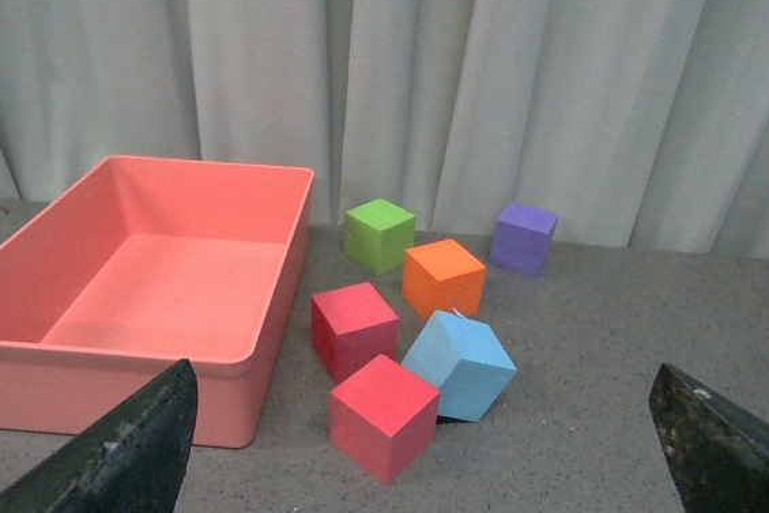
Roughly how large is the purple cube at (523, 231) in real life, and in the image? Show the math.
Real size ≈ 7.9 cm
Opposite edges: (513, 270), (530, 207)
Size in the image = √((530 - 513)² + (270 - 207)²) = 65 px
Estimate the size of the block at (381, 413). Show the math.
Real size ≈ 8.3 cm
Opposite edges: (342, 383), (424, 448)
Size in the image = √((424 - 342)² + (448 - 383)²) = 105 px
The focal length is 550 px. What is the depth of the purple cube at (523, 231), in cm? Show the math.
Depth = focal length × real size / size in the image = 550 × 7.9 / 65 = 66.8 cm
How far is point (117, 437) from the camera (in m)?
0.075
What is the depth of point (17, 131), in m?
0.716
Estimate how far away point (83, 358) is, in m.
0.362
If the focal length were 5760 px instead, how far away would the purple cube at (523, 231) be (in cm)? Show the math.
Depth = focal length × real size / size in the image = 5760 × 7.9 / 65 = 700.1 cm
